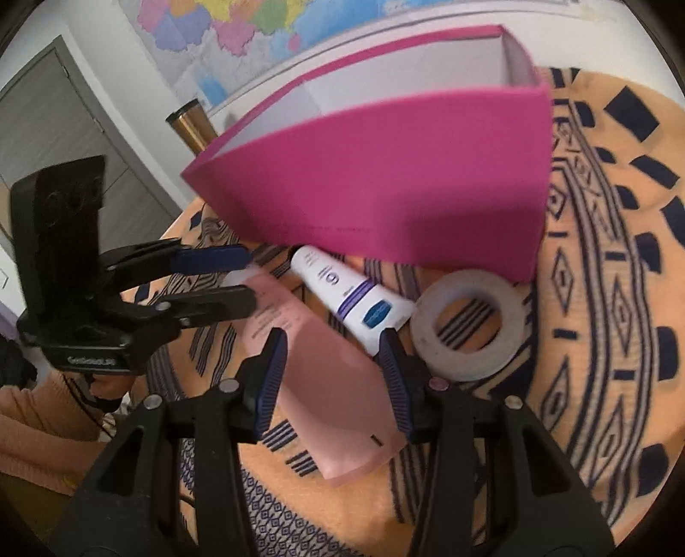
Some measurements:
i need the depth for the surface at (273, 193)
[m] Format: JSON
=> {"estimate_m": 0.168}
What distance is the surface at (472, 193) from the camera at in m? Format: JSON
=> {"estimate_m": 0.093}
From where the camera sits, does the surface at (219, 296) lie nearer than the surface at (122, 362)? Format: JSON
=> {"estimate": false}
